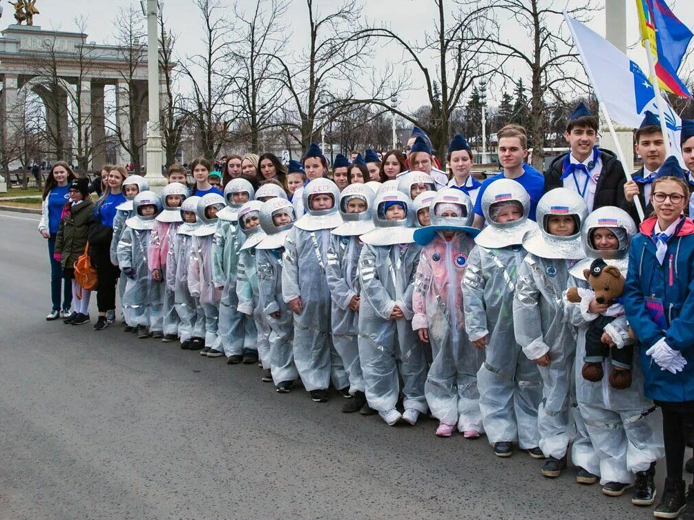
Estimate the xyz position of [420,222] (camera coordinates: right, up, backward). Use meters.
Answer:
(0.52, 0.27, -5.96)

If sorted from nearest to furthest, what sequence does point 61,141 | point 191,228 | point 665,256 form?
point 665,256
point 191,228
point 61,141

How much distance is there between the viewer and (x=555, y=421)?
5.02 metres

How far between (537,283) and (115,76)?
63.0m

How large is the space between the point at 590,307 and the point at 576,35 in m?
1.73

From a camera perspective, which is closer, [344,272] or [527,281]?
[527,281]

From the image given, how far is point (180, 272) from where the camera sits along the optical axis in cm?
866

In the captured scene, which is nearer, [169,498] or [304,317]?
[169,498]

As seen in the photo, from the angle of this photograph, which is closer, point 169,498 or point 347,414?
point 169,498

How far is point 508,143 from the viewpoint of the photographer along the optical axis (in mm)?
5686

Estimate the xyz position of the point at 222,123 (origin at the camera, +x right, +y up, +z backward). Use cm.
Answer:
(-302, 331, -2072)

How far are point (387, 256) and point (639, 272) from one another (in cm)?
220

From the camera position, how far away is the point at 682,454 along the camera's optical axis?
168 inches

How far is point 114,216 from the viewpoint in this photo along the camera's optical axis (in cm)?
976

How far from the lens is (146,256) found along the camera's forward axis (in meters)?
9.19

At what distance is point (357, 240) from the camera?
6412mm

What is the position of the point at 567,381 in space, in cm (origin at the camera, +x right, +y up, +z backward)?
(130, -72, -493)

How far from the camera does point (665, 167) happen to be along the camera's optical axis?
14.1 feet

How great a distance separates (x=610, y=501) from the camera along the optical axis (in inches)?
177

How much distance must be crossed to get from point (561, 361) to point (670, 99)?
12641 millimetres

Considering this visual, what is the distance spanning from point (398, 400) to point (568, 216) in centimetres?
218

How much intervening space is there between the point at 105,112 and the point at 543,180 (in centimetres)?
3194

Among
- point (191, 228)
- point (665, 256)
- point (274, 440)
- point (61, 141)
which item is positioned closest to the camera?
point (665, 256)
